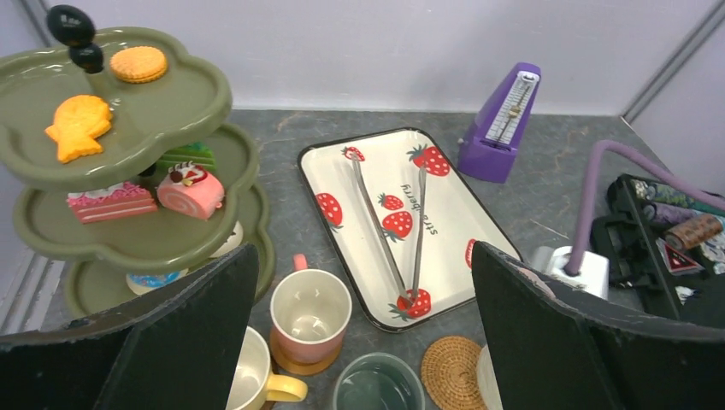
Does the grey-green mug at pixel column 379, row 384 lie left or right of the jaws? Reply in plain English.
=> To center on the grey-green mug at pixel column 379, row 384, the arm must translate right.
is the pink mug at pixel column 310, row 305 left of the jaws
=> Yes
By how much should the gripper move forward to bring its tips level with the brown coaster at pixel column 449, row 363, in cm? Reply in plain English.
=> The brown coaster at pixel column 449, row 363 lies ahead of the gripper tips, along the gripper axis, by 6.0 centimetres.
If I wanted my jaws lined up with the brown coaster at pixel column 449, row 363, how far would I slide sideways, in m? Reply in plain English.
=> The sideways correction needed to align the end effector with the brown coaster at pixel column 449, row 363 is 0.105 metres right.
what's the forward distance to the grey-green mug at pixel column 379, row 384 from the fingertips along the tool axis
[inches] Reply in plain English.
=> The grey-green mug at pixel column 379, row 384 lies ahead of the gripper tips, along the gripper axis, by 1.2 inches.
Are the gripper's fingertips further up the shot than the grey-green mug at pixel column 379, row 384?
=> Yes.
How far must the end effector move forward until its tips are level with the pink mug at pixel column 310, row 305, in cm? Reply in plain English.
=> Along where the gripper points, the separation between its tips and the pink mug at pixel column 310, row 305 is 11.0 centimetres.
